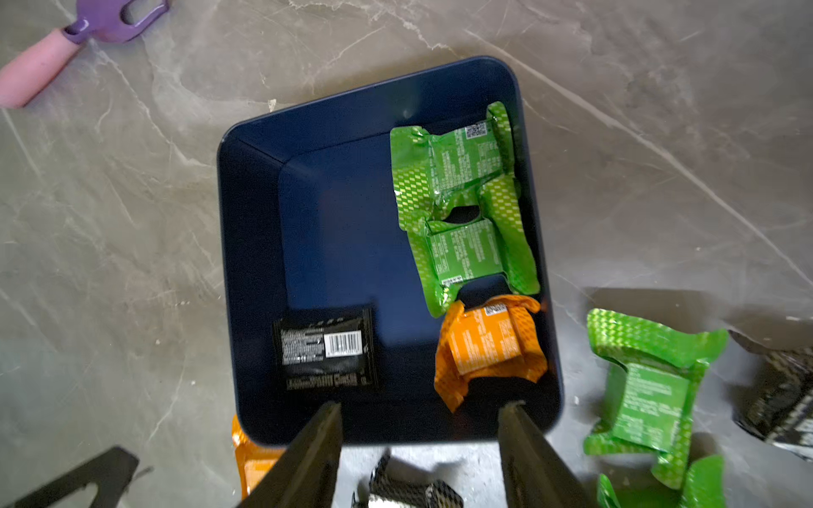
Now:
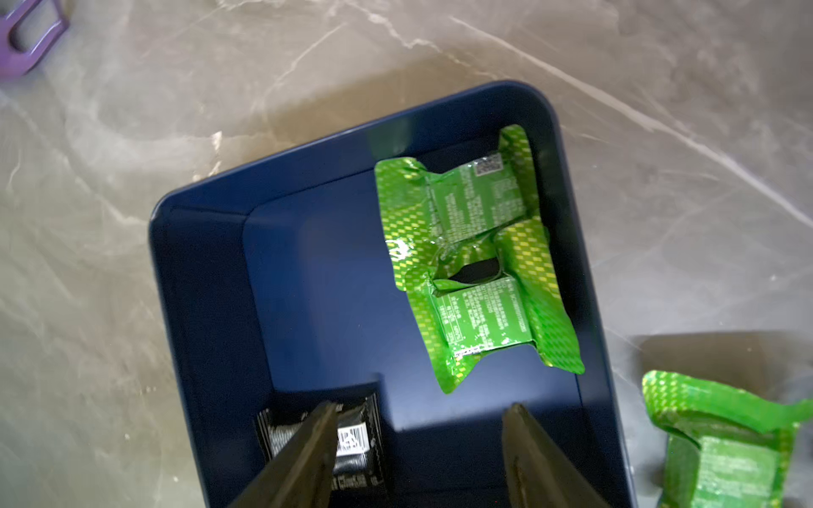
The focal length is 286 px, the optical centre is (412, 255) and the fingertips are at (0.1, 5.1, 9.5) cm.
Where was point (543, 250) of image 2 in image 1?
[512, 197]
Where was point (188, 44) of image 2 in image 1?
[260, 31]
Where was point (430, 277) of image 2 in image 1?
[425, 220]
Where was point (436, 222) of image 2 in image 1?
[434, 175]
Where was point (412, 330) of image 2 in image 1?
[409, 262]
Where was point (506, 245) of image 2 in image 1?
[486, 197]
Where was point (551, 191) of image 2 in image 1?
[521, 156]
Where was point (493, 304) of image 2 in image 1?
[474, 241]
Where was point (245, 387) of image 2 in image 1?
[268, 301]
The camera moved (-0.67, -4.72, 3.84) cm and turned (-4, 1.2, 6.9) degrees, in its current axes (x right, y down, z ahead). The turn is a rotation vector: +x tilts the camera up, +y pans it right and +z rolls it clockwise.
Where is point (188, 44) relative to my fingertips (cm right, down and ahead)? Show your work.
Match in image 1: (260, 31)
Lens distortion: small, but non-square pixels can throw off triangulation
Depth: about 19.2 cm
Right of the camera: about -15.2 cm
Down from the camera: about -13.2 cm
From the fingertips = (right, down, depth) - fingertips = (-15.2, -13.2, 19.2) - (0.1, 5.1, 9.5) = (-15.3, -18.3, 9.7) cm
Is that point where the fingertips would close? no
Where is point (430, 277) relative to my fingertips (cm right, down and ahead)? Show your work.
Match in image 1: (425, 220)
Lens distortion: small
With the camera's turn undone = (425, 220) rotated by (4, -1.2, -6.9) degrees = (414, 199)
Parallax in y = 199 - 277 = -78 px
Pixels from centre = 199 - 255 = -56 px
Depth = (focal length * move down - pixels from centre * move ahead) / parallax = (286 * (-4.72) - (-56) * 3.84) / (-78) = (-1349.92 - (-215.04)) / (-78) = -1134.88 / (-78) = 14.5 cm
Right of the camera = (x - centre x) * depth / focal length = (430 - 412) * 14.5 / 286 = 0.9 cm
Down from the camera = (y - centre y) * depth / focal length = (277 - 255) * 14.5 / 286 = 1.1 cm
From the fingertips = (right, down, depth) - fingertips = (0.9, 1.1, 14.5) - (0.1, 5.1, 9.5) = (0.8, -4.0, 5.0) cm
Is that point where the fingertips would close? no
